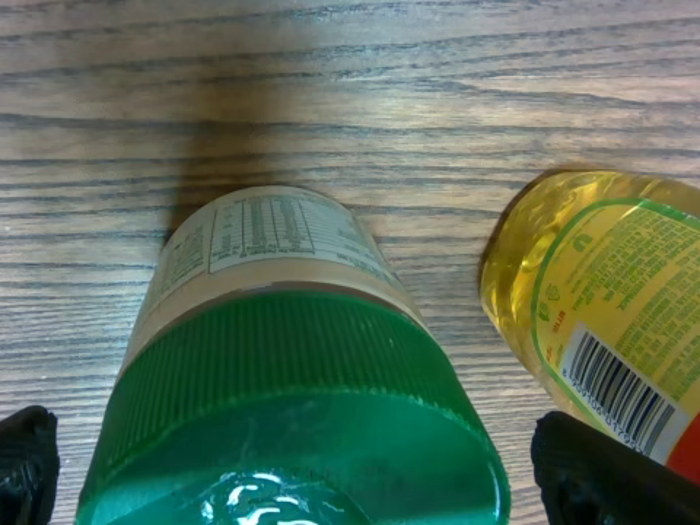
Q: Along the camera's left-right direction, which way would the green-lidded jar at pixel (290,417) have to move to get farther from the bottle at pixel (630,261): left or right?
A: Left.
Q: Would the green-lidded jar at pixel (290,417) need a longer hook than the bottle at pixel (630,261) to pull it in to the camera?
A: No.
Q: If the bottle at pixel (630,261) and the green-lidded jar at pixel (290,417) were accidentally swapped, on which side of the bottle at pixel (630,261) would the green-lidded jar at pixel (290,417) then be, right or left?
A: Right.
